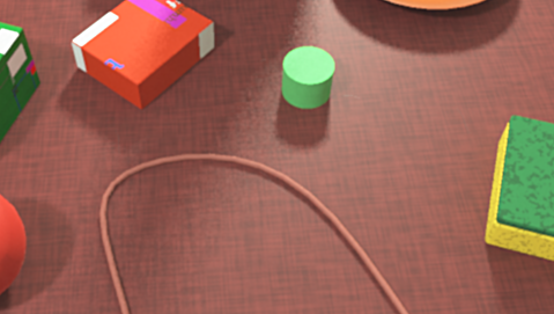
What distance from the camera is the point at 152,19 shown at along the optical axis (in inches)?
21.82

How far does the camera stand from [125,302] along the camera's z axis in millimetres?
442

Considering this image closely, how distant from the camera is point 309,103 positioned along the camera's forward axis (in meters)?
0.540

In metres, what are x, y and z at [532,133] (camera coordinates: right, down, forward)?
(0.166, -0.015, 0.498)

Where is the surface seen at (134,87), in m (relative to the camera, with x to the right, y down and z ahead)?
(-0.102, -0.050, 0.521)

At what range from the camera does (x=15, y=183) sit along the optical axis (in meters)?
0.494

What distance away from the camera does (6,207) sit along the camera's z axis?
1.382 feet

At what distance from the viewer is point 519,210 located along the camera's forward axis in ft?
1.516

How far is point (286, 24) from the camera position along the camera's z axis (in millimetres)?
596

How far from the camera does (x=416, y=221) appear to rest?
0.490 metres

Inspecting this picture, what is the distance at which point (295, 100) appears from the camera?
54.0cm
